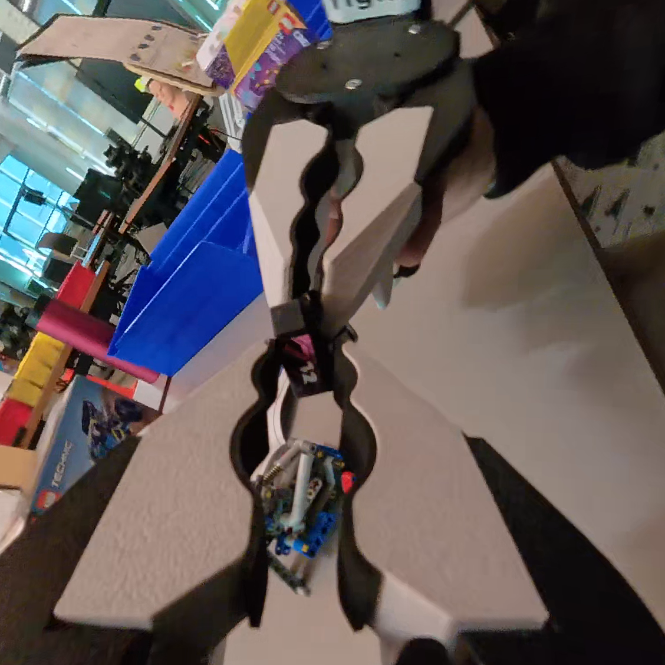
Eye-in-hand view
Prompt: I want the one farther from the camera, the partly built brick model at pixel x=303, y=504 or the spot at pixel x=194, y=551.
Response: partly built brick model at pixel x=303, y=504

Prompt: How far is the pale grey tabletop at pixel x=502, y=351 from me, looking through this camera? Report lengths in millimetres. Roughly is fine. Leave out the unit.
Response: 281

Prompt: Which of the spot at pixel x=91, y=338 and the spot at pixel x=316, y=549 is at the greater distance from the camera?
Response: spot at pixel x=91, y=338

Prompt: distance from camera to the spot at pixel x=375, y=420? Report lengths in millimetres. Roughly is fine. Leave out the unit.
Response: 100

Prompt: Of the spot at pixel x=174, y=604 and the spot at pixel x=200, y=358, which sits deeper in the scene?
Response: spot at pixel x=200, y=358

